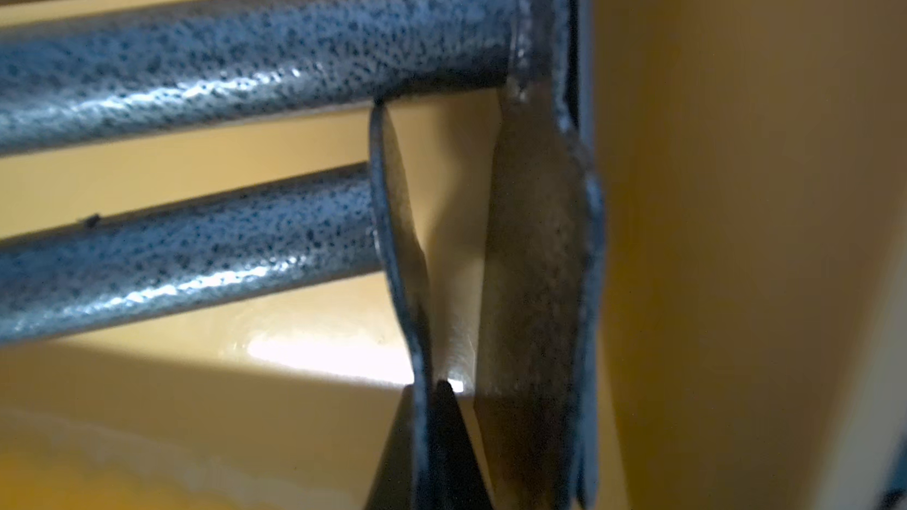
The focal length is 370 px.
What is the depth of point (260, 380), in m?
0.14
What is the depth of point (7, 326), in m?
0.08
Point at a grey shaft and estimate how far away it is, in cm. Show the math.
Pixel: (228, 247)
Edges: (121, 215), (141, 319)
Size in the image = sqrt((141 - 121)**2 + (319 - 215)**2) = 106 px
True size ~ 2.2 cm
Distance from the camera = focal length * true size / size in the image = 370 * 2.2 / 106 = 7.7 cm
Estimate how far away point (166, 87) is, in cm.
6.9
